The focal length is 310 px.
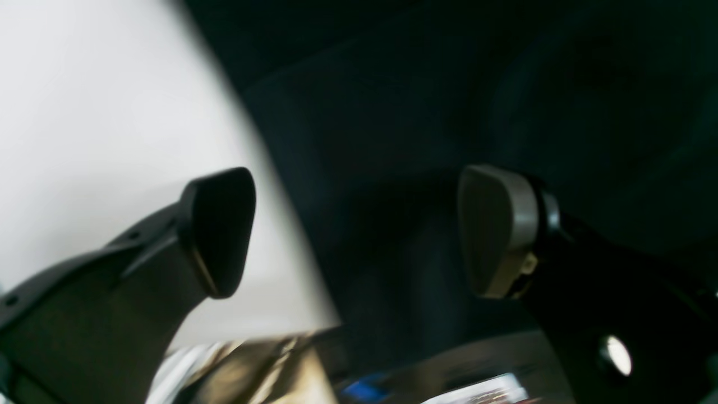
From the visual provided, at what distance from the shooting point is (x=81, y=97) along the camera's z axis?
0.541ft

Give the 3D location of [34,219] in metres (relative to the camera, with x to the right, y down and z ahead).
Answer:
(-0.240, 0.010, 0.216)

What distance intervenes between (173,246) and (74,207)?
0.20 m

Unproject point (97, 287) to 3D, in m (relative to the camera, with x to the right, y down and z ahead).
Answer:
(-0.049, 0.015, 0.055)

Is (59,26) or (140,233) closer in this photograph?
(140,233)

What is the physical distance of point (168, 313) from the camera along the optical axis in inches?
2.74

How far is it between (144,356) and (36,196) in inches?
9.22

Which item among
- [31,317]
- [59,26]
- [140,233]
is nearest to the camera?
[31,317]

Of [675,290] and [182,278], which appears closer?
[675,290]

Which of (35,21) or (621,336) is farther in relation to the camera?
(35,21)

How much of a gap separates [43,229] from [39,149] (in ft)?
0.22

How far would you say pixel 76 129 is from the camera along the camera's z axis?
0.573 feet

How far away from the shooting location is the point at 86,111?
168 millimetres

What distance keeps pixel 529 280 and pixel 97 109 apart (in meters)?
0.22

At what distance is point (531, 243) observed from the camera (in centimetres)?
6.8

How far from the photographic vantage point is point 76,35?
150 millimetres

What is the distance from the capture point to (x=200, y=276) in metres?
0.08

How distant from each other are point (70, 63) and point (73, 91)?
0.048 feet

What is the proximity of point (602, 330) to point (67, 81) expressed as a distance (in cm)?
25.0

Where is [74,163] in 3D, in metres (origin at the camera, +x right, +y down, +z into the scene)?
(-0.180, -0.026, 0.186)

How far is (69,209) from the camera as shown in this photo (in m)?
0.20

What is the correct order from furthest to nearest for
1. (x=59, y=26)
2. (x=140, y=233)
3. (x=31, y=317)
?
(x=59, y=26)
(x=140, y=233)
(x=31, y=317)

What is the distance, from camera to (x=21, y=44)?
161mm
